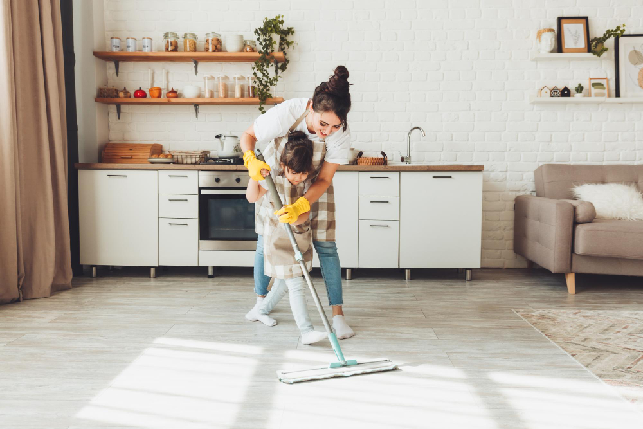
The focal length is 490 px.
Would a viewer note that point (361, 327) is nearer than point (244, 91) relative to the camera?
Yes

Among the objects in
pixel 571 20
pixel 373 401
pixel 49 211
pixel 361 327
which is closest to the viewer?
pixel 373 401

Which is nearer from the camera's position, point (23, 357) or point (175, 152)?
point (23, 357)

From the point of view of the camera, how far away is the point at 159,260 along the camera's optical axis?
11.3 ft

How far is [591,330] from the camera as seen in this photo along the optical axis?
2295 mm

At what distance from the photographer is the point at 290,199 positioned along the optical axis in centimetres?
211

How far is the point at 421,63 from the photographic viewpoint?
12.6ft

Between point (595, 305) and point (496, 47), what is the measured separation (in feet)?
6.81

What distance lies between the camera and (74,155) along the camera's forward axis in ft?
11.4

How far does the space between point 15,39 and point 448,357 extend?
2.77m

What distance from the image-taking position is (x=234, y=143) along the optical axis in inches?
144

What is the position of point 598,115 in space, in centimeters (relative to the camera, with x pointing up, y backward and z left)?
(76, -380, -213)

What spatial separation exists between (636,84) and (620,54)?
25 cm

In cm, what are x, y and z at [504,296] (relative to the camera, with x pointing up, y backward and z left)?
(-49, -296, -110)

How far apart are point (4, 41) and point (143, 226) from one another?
4.45ft

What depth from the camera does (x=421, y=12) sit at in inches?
150

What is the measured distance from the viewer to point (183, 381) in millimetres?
1717

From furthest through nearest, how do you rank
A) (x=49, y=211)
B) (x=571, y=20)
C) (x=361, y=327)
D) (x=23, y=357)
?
1. (x=571, y=20)
2. (x=49, y=211)
3. (x=361, y=327)
4. (x=23, y=357)

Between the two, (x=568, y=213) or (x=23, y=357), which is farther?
(x=568, y=213)

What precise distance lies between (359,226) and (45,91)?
2.14 meters

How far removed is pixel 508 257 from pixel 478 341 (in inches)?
76.8

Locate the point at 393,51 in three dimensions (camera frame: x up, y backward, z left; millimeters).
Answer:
(1266, -3844, -558)

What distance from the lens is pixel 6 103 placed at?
264 centimetres
